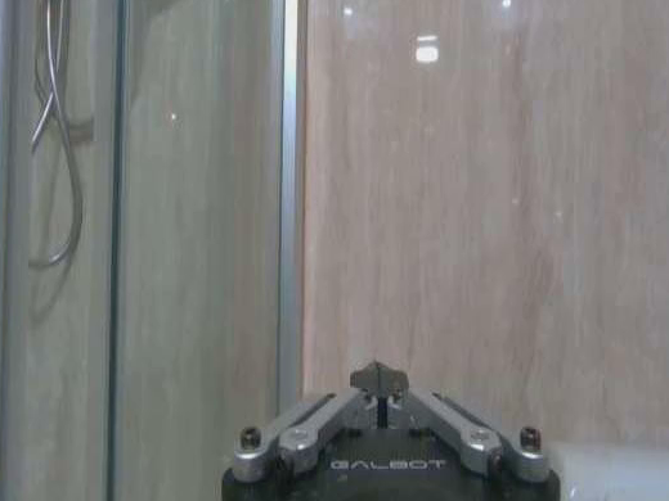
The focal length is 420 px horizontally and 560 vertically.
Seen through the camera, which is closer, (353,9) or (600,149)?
(600,149)

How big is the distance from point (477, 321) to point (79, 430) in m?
0.523

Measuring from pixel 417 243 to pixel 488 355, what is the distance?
0.171 metres

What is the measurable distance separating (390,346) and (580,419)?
29.8cm

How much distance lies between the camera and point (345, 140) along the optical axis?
2.294 ft

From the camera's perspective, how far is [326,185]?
705 millimetres

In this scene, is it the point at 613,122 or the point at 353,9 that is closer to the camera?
the point at 613,122

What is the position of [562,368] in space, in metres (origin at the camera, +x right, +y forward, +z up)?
(0.347, 0.611, -0.134)

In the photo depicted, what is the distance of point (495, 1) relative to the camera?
2.123 ft

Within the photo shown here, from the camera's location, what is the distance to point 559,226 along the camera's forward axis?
61.6 centimetres

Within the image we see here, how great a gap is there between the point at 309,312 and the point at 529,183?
0.386 meters

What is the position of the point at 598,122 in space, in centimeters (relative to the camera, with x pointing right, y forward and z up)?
(40.1, 60.6, 14.6)

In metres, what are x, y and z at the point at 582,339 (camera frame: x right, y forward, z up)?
(0.374, 0.605, -0.101)

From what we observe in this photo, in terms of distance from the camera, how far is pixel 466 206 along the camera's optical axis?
0.650 meters

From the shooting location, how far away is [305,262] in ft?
2.328

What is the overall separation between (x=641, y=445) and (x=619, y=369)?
8.7cm

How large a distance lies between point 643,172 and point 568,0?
0.229 metres

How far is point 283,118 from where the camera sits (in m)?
0.692

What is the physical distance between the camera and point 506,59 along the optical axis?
2.103 feet

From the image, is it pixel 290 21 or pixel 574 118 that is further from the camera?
pixel 290 21

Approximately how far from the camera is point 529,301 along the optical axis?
24.60 inches
